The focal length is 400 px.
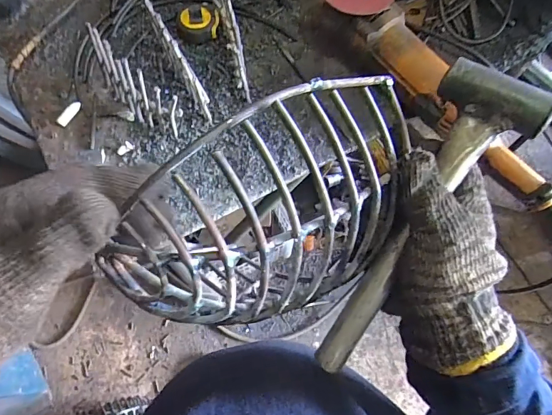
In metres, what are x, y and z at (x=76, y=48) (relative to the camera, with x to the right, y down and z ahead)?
(-0.279, -0.222, 0.551)

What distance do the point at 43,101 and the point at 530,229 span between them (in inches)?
53.52

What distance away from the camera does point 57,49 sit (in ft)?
1.799

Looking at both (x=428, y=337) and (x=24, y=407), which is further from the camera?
(x=24, y=407)

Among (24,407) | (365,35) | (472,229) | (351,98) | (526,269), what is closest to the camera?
(472,229)

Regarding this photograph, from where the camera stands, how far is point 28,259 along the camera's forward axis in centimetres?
18.2

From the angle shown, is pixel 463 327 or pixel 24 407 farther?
pixel 24 407

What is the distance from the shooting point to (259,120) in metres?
0.520

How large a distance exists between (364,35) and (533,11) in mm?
269

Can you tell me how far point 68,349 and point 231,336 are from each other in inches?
20.33

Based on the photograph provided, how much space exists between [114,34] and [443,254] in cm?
52.8

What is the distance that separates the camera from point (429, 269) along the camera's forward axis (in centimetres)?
25.9

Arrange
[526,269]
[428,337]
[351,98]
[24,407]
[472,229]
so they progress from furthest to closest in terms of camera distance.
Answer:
1. [526,269]
2. [24,407]
3. [351,98]
4. [428,337]
5. [472,229]

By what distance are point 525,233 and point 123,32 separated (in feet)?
4.303

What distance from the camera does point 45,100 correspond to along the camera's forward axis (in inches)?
20.29

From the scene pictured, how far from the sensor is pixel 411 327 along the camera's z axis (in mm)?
303

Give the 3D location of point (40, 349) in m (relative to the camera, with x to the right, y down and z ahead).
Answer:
(-0.740, 0.447, 1.247)

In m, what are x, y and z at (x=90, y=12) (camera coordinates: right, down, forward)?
(-0.270, -0.283, 0.572)

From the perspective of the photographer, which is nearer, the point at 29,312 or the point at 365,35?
the point at 29,312

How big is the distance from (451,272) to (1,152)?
1.352 m

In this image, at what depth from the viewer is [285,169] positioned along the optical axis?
490mm

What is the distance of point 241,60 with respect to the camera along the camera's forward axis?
0.481 m

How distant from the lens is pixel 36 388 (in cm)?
118.0
